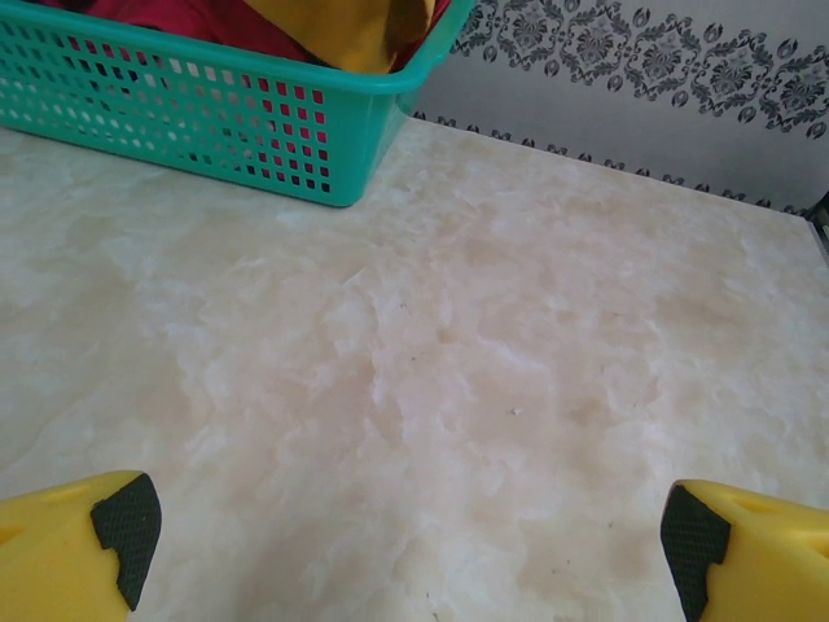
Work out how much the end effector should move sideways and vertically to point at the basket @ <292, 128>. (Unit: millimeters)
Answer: 70 to the left; 39 up
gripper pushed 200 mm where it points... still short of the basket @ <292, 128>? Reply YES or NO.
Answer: YES.
